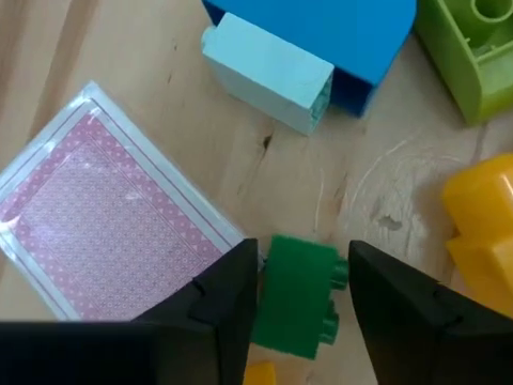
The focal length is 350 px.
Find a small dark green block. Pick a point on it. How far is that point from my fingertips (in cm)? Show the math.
Where the fingertips would meet: at (305, 252), depth: about 10.9 cm
Small dark green block: at (299, 299), depth: about 10.0 cm
Forward = object depth - fingertip depth = 10.0 - 10.9 = -0.9 cm
Right of the fingertips: about -0.3 cm
Down from the fingertips: about 1.2 cm
Straight-line distance = sqrt(forward^2 + right^2 + down^2) = sqrt((-0.9)^2 + (-0.3)^2 + 1.2^2) = 1.5 cm
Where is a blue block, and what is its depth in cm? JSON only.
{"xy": [325, 31], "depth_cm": 10.2}
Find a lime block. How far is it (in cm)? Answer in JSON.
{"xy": [496, 48], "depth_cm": 10.5}
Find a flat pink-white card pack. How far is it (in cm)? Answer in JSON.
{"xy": [105, 231], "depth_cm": 11.8}
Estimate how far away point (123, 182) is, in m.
0.12
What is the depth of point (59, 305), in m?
0.12
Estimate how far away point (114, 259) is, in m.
0.12
